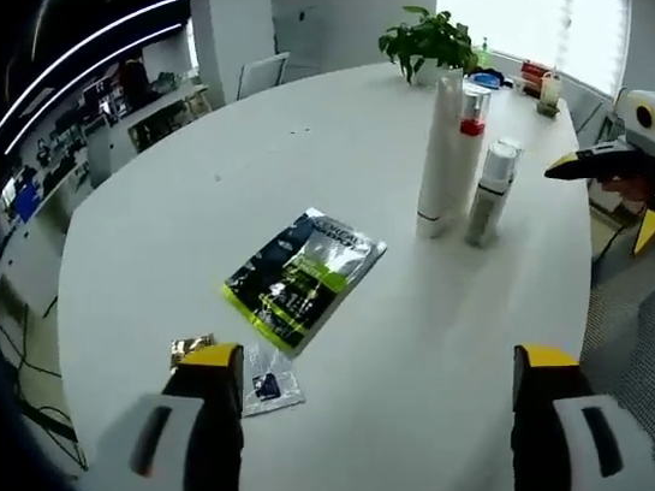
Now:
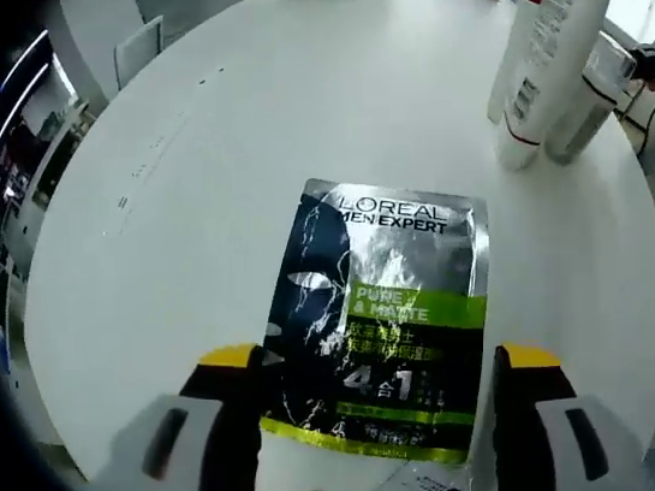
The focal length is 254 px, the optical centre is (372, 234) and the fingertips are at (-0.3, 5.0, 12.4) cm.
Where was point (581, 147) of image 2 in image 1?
[481, 232]
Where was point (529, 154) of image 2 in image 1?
[436, 228]
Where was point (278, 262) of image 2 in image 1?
[277, 234]
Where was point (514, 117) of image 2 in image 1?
[420, 198]
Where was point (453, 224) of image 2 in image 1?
[360, 248]
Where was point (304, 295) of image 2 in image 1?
[279, 249]
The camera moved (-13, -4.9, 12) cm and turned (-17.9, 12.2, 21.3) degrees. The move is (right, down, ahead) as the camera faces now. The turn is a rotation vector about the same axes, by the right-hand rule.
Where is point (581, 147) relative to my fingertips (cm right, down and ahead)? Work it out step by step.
Match in image 1: (481, 232)
Lens distortion: too large to triangulate
Estimated depth ≈ 14.6 cm
Right of the camera ≈ 17.1 cm
Down from the camera ≈ -7.1 cm
Offset = (right, down, depth) − fingertips = (17.1, -7.1, 14.6) − (-0.3, 5.0, 12.4) = (17.4, -12.1, 2.2) cm
Would closing now pinch that exact spot? no
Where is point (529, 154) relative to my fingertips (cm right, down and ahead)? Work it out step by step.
Match in image 1: (436, 228)
Lens distortion: too large to triangulate
Estimated depth ≈ 15.0 cm
Right of the camera ≈ 11.2 cm
Down from the camera ≈ -5.7 cm
Offset = (right, down, depth) − fingertips = (11.2, -5.7, 15.0) − (-0.3, 5.0, 12.4) = (11.5, -10.7, 2.6) cm
Would closing now pinch that exact spot? no
